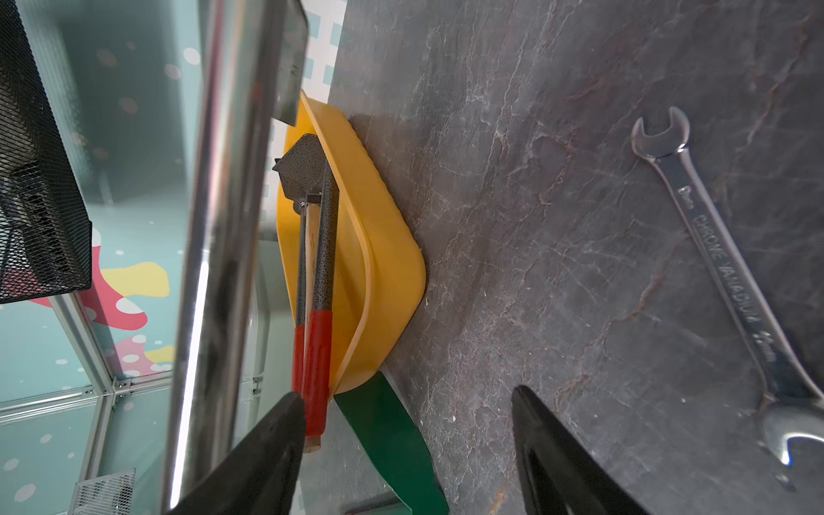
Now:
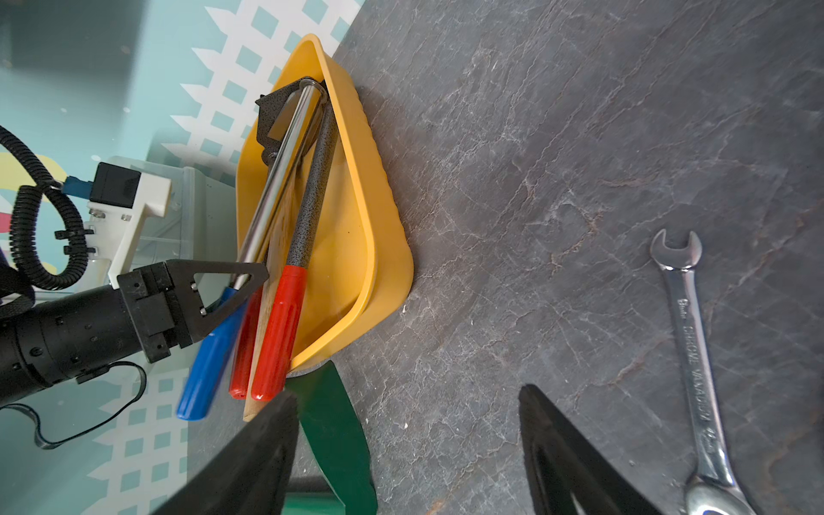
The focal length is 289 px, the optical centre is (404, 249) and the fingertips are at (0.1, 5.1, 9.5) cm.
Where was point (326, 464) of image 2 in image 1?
[386, 470]
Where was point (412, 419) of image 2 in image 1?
[457, 410]
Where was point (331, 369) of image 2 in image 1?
[383, 380]
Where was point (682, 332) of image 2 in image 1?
[695, 225]
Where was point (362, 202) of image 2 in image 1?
[356, 221]
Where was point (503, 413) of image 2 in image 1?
[536, 380]
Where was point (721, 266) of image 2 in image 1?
[720, 131]
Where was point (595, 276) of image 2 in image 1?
[586, 200]
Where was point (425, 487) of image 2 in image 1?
[484, 479]
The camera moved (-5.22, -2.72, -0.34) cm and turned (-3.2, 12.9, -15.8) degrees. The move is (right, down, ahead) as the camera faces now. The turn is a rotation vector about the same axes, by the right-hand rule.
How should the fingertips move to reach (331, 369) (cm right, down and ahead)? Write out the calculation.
In image 1: (383, 380)
Lens distortion: small
With the camera's turn undone = (383, 380) rotated by (3.2, -12.9, 15.8) degrees = (283, 348)
Shift in x = 283 - 331 = -48 px
Pixels from centre = 283 - 404 = -121 px
Depth = (focal length × move right - pixels from centre × move ahead) / shift = (289 × (-5.22) - (-121) × (-0.34)) / (-48) = (-1508.58 - 41.14) / (-48) = -1549.72 / (-48) = 32.3 cm
Right of the camera ≈ -8.2 cm
Down from the camera ≈ 12.5 cm
From the fingertips = (right, down, depth) - fingertips = (-8.2, 12.5, 32.3) - (0.1, 5.1, 9.5) = (-8.3, 7.4, 22.8) cm
Would the fingertips close on that exact spot? no
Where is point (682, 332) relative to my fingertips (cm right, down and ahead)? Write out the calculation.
In image 1: (695, 225)
Lens distortion: small
With the camera's turn undone = (695, 225) rotated by (3.2, -12.9, 15.8) degrees = (585, 273)
Shift in x = 585 - 682 = -97 px
Pixels from centre = 585 - 404 = 181 px
Depth = (focal length × move right - pixels from centre × move ahead) / shift = (289 × (-5.22) - 181 × (-0.34)) / (-97) = (-1508.58 - (-61.54)) / (-97) = -1447.04 / (-97) = 14.9 cm
Right of the camera ≈ 14.4 cm
Down from the camera ≈ 4.0 cm
From the fingertips = (right, down, depth) - fingertips = (14.4, 4.0, 14.9) - (0.1, 5.1, 9.5) = (14.3, -1.1, 5.4) cm
Would the fingertips close on that exact spot? no
